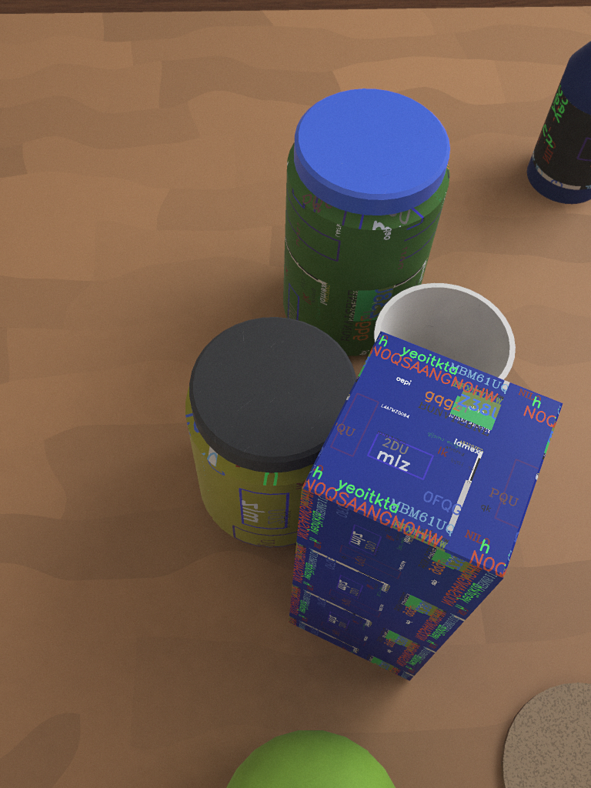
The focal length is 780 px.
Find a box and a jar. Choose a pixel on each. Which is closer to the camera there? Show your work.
Box: pixel (415, 503), depth: about 25.6 cm
Jar: pixel (263, 422), depth: about 35.4 cm
Comparison: 25.6 < 35.4
Answer: box
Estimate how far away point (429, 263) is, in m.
0.549
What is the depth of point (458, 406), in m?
0.275
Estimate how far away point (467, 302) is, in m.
0.441
